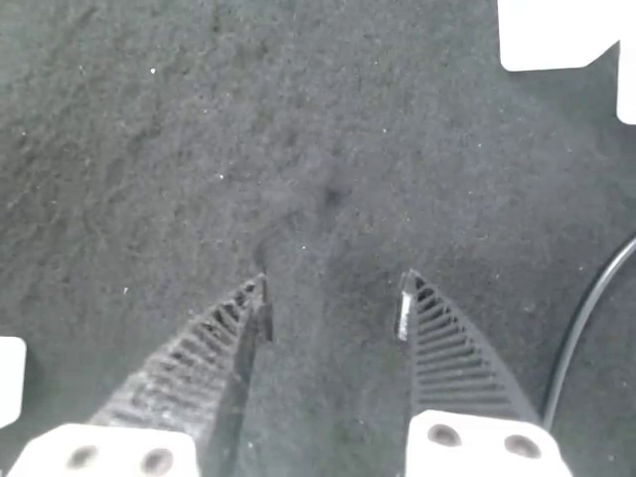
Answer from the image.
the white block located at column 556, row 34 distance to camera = 14.8 cm
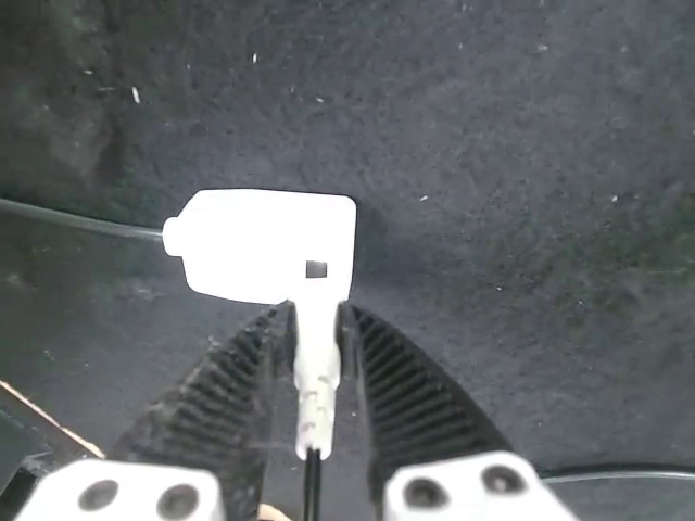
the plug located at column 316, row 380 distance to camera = 12.2 cm
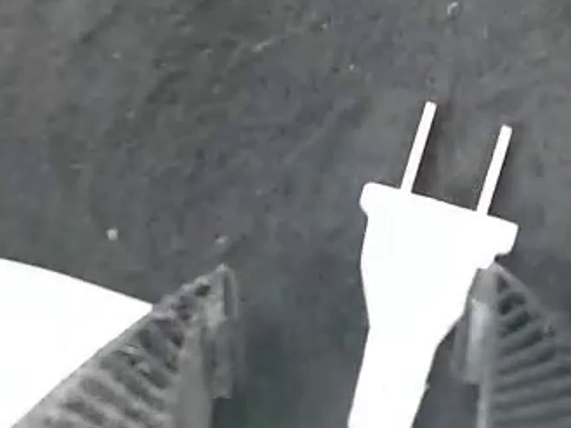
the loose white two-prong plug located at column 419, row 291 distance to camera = 12.6 cm
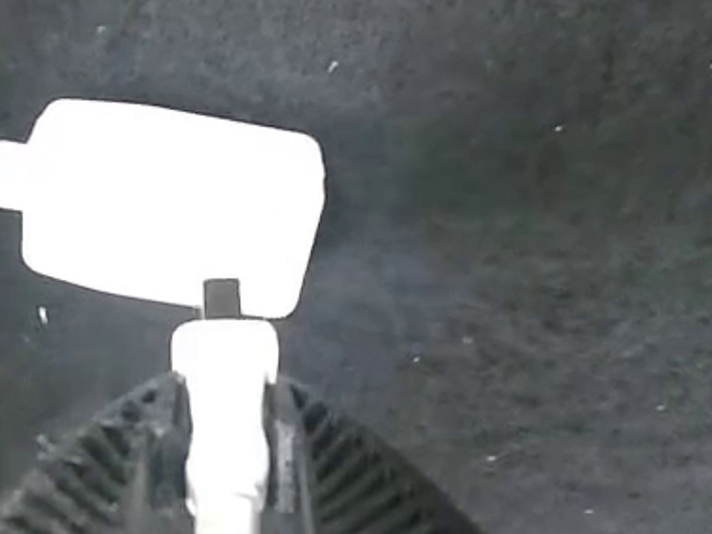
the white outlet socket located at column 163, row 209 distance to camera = 14.4 cm
